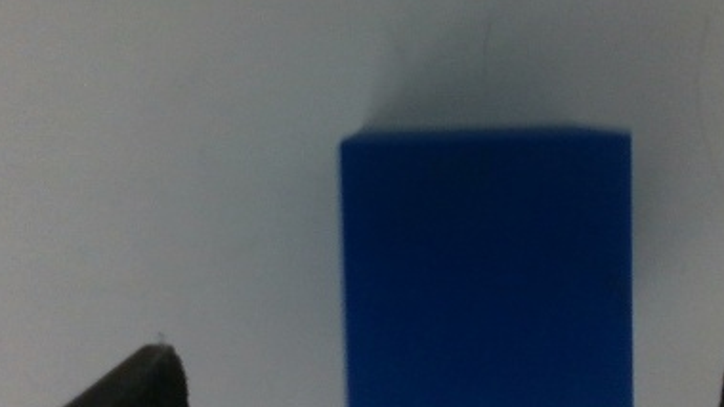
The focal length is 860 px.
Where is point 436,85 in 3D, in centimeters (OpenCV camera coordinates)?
(1.7, -2.7, 19.4)

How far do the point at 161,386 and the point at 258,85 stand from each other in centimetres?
10.2

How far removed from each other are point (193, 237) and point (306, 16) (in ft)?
0.188

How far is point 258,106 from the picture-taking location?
198 millimetres

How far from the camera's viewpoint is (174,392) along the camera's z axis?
0.374ft

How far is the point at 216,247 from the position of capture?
0.664 feet

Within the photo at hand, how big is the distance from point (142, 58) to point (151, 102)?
0.033 feet

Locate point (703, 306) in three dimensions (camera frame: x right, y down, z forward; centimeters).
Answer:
(7.9, 2.4, 19.6)

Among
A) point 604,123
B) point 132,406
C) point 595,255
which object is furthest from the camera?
point 604,123

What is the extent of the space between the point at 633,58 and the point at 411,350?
0.090 m

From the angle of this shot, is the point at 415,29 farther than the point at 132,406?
Yes

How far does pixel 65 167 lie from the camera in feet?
0.665

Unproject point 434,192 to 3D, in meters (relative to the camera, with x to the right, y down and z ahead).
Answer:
(0.012, -0.002, 0.144)

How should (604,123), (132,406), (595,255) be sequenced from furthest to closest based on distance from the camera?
(604,123)
(595,255)
(132,406)

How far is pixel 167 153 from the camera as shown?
201 millimetres

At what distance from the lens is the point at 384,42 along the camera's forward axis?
0.194m

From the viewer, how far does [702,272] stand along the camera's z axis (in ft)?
0.641

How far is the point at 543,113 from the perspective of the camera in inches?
7.63

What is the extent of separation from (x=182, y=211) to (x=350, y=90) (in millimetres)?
48

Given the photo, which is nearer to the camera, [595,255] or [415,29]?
[595,255]

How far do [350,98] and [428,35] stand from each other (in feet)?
0.075

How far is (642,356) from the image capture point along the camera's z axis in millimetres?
199

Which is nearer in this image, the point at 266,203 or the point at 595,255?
the point at 595,255
